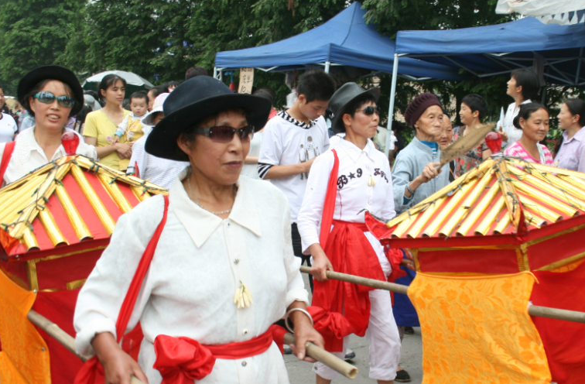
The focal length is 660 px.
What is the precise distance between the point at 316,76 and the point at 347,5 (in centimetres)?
1080

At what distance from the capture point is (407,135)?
14.4 m

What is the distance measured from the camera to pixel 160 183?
5.52m

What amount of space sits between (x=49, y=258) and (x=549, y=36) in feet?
22.9

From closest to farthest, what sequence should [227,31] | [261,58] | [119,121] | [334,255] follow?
[334,255] < [119,121] < [261,58] < [227,31]

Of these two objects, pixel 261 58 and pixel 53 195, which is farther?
pixel 261 58

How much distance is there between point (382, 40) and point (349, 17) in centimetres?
76

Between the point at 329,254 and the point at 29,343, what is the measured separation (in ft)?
5.41

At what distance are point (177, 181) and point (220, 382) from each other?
0.65 meters

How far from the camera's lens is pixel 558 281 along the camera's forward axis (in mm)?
2781

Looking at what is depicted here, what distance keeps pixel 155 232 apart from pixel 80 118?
28.0 ft

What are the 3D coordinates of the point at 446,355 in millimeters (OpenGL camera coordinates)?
(655, -695, -2739)

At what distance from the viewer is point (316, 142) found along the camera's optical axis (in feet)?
15.9

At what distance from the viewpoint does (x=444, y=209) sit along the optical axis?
271 centimetres

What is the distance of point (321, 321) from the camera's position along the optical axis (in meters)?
2.53

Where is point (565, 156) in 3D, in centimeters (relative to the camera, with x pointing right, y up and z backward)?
(241, 32, -568)

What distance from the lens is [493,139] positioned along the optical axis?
330 centimetres

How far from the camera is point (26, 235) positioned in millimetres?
2623

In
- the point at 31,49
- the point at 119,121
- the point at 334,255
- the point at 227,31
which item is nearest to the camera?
the point at 334,255

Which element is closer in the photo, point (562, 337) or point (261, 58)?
point (562, 337)

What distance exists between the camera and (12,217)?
2795 mm

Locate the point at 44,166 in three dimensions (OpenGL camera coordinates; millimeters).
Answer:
(-1155, 116, -3162)

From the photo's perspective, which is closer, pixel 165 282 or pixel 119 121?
pixel 165 282
